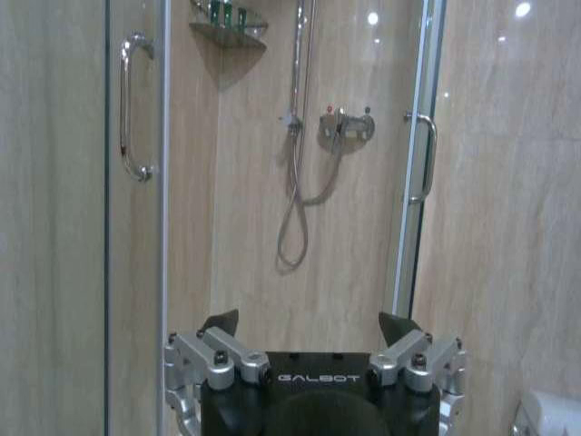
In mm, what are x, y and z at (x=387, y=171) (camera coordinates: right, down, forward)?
(345, -137, 1097)

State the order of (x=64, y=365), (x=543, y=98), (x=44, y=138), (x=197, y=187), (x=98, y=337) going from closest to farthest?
1. (x=44, y=138)
2. (x=64, y=365)
3. (x=98, y=337)
4. (x=543, y=98)
5. (x=197, y=187)

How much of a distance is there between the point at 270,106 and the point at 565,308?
1.154m

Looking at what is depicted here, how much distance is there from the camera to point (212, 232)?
1316 millimetres

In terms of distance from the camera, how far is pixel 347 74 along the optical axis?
3.694 feet

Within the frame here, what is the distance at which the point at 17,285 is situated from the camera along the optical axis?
25.78 inches

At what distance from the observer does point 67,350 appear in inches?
30.12

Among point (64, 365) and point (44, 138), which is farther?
point (64, 365)

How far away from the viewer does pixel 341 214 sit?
3.769 feet

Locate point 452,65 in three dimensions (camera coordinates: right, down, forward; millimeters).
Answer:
(544, -399, 1013)

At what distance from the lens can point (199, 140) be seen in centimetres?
118.3

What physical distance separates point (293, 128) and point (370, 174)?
325mm

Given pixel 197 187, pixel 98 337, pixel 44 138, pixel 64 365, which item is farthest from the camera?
pixel 197 187

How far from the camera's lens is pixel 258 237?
1.255m

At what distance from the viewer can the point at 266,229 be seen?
1243mm

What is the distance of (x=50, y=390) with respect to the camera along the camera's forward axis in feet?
2.415

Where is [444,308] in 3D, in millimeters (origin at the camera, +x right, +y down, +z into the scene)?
(536, 235, 1053)

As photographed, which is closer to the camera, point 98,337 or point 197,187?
point 98,337

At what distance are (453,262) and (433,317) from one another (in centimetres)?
16.3

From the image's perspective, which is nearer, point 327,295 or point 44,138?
point 44,138

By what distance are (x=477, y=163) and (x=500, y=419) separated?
66.6 cm

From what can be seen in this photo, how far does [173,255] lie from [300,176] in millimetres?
536

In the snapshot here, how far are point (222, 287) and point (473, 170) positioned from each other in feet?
3.411
